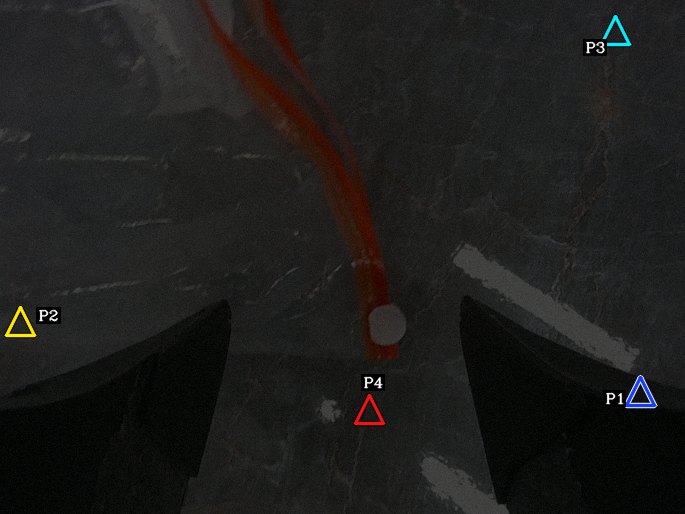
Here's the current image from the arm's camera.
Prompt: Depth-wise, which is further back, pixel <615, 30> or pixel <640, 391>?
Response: pixel <615, 30>

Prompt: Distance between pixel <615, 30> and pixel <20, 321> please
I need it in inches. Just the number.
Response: 11.6

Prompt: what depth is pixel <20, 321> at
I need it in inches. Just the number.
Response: 7.6

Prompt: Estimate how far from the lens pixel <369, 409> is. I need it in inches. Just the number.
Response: 7.2

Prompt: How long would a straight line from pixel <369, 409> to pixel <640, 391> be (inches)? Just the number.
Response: 4.9

